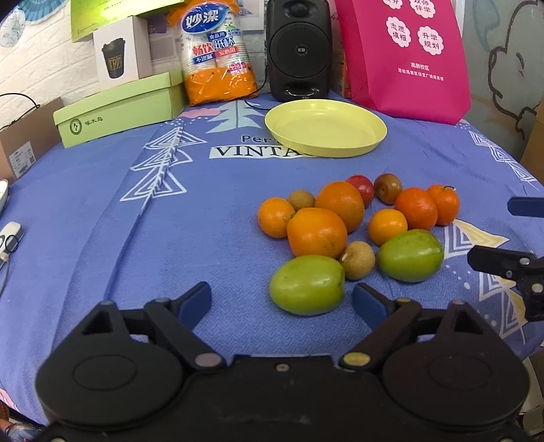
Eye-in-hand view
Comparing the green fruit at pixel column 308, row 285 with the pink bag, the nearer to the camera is the green fruit.
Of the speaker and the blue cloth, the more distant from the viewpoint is the speaker.
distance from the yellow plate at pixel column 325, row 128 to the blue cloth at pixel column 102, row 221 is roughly 13 in
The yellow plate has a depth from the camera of 14 in.
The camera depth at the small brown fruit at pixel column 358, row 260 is 6 in.
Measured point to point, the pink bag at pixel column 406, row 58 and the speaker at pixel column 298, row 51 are 9 in apart.
